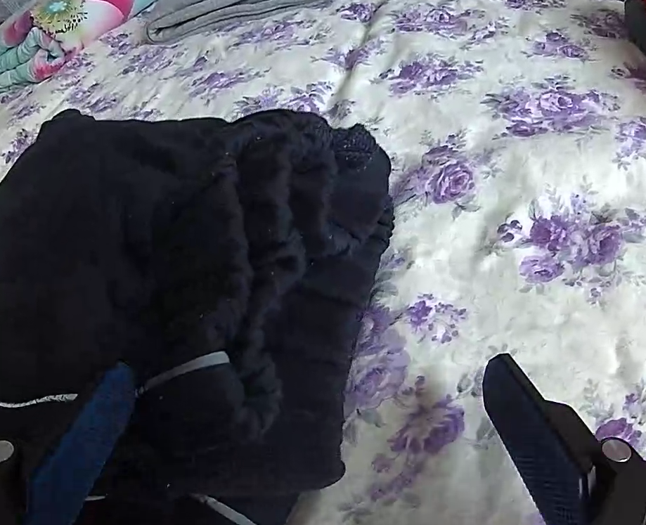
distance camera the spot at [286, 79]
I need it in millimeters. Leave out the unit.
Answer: 286
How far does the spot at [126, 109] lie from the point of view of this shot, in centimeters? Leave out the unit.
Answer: 34.2
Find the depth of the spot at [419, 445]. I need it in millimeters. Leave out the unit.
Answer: 120
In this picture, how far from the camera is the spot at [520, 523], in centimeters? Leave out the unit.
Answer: 9.5
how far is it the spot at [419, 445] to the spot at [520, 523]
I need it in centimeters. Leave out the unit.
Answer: 4.0
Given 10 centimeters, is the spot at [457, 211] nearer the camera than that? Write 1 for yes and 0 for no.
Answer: 0
